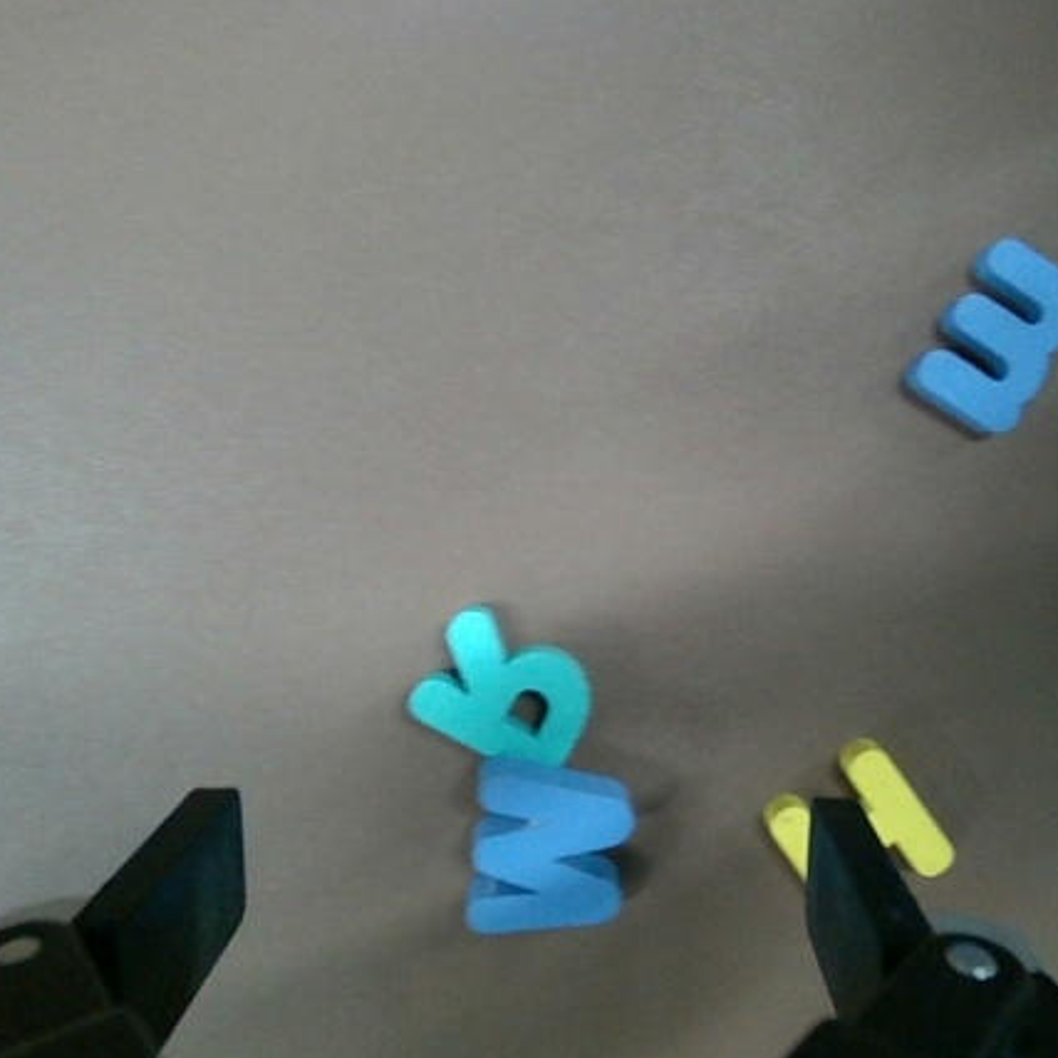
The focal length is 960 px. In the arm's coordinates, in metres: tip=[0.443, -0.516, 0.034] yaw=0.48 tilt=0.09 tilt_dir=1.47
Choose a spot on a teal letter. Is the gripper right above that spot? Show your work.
Teal letter: pixel (501, 695)
Where the gripper would land: (529, 793)
Error right in the image ≈ -0.006 m
Error up in the image ≈ 0.019 m
Image right, in the arm's axes = (cos(yaw), sin(yaw)) = (cos(0.48), sin(0.48)) = (0.887, 0.462)
Image up, in the arm's axes = (-sin(yaw), cos(yaw)) = (-0.462, 0.887)
Move = error right · image right + error up · image up = -0.006 · (0.887, 0.462) + 0.019 · (-0.462, 0.887) = (-0.014, 0.014) m
New position = tip + move = (0.443, -0.516) + (-0.014, 0.014) = (0.429, -0.502) m
Length of the move = √((-0.014)² + 0.014²) = 0.01980 m
Lined up (within 0.02 m)? 0.01980 < 0.02, so yes
